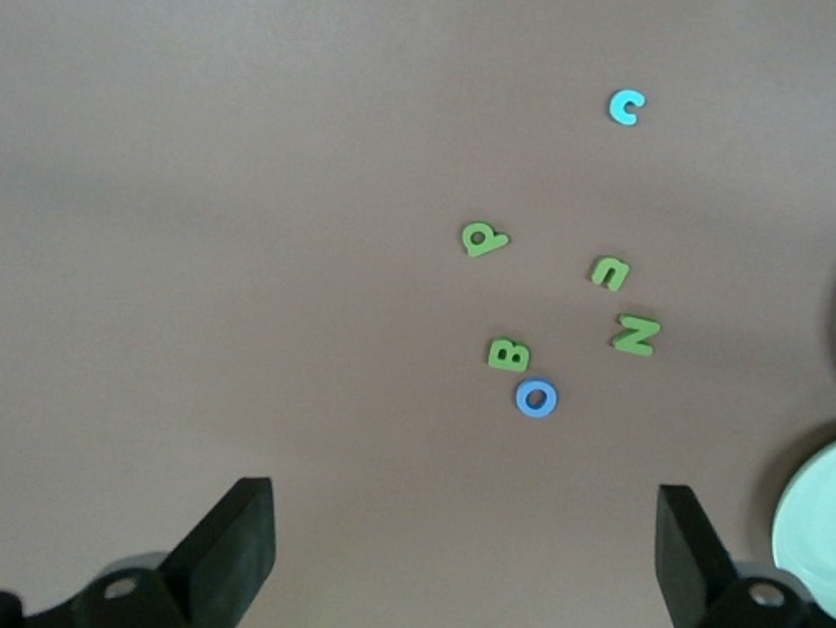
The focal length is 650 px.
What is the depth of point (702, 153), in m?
0.498
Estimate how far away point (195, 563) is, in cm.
11.5
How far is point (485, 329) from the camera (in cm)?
52.9
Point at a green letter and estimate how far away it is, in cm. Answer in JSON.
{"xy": [507, 355], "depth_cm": 52.8}
